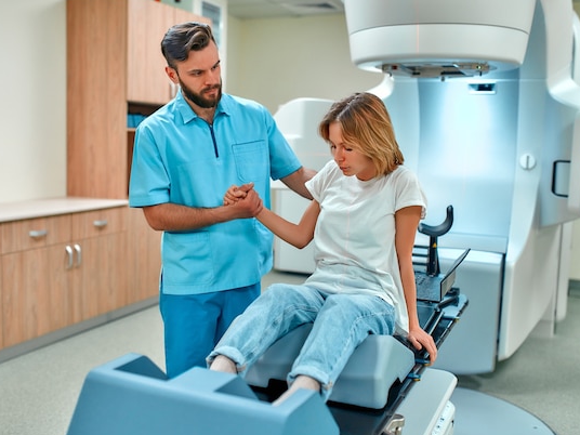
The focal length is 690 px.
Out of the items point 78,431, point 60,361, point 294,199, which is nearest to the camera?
point 78,431

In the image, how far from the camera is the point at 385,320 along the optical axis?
1.54 m

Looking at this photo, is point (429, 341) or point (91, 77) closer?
point (429, 341)

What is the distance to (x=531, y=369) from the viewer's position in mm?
3293

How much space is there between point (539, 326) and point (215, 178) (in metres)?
2.66

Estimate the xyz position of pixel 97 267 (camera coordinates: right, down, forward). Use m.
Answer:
(-1.04, 0.27, 3.71)

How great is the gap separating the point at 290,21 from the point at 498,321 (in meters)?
4.17

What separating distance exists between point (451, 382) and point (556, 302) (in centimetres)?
226

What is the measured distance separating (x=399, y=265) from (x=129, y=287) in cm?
262

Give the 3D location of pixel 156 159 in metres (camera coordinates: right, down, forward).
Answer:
(-0.34, -0.15, 1.76)

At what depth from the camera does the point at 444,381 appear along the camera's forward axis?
1.91m

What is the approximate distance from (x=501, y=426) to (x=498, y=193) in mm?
896

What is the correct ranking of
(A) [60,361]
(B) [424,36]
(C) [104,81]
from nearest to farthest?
(B) [424,36] < (A) [60,361] < (C) [104,81]

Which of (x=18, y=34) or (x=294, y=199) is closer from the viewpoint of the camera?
(x=18, y=34)

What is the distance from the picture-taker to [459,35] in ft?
6.68

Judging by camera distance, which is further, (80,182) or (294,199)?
(294,199)

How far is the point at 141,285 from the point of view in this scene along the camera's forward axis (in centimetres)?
408

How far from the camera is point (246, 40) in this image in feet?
20.8

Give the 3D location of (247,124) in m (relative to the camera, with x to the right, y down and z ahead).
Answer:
(-0.12, -0.26, 1.90)

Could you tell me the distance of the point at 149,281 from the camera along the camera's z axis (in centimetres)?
415

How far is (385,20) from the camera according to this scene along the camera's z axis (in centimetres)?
211

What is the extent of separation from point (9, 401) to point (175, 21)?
100 inches

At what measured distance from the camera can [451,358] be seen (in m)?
2.71
